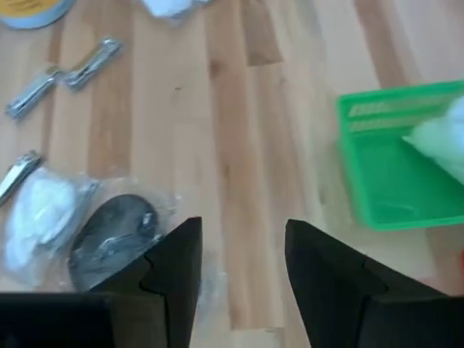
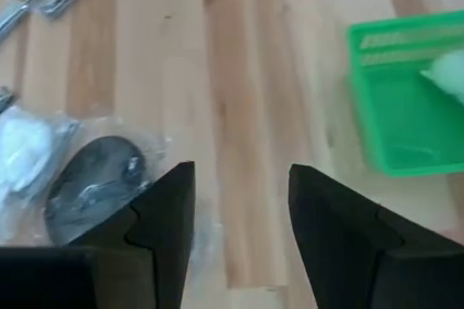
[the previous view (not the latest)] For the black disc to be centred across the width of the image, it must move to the right.
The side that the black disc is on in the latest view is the left.
